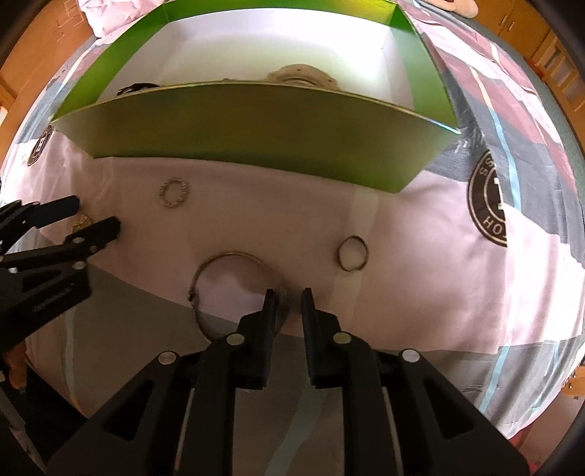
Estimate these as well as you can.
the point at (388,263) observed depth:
5 in
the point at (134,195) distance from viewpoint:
6 in
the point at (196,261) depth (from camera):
5 in
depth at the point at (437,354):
5 in
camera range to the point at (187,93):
3 in
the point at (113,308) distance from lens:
5 in
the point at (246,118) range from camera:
4 in
